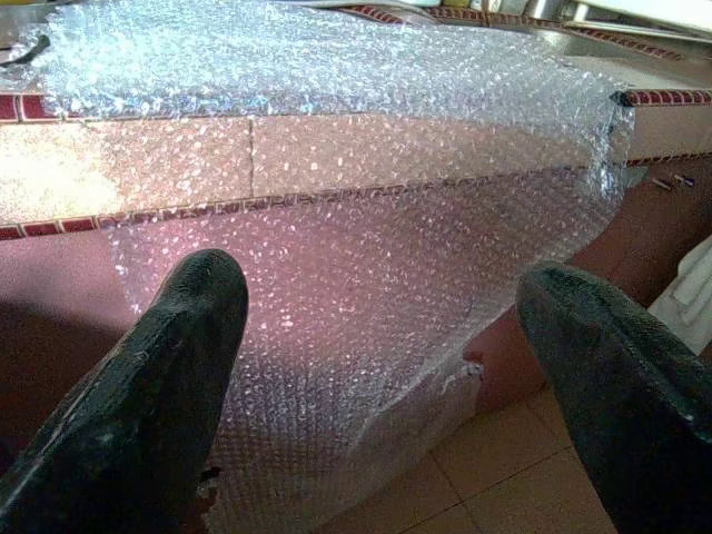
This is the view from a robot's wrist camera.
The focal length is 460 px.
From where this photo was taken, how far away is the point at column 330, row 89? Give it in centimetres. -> 29.3 centimetres
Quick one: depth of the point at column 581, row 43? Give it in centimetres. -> 87.9 centimetres
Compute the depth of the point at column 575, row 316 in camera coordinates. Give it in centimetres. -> 8.1 centimetres
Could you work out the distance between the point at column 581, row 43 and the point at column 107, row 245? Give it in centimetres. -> 94.2 centimetres
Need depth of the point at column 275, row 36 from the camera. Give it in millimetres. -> 338 millimetres
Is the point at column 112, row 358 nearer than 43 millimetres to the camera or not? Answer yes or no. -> No
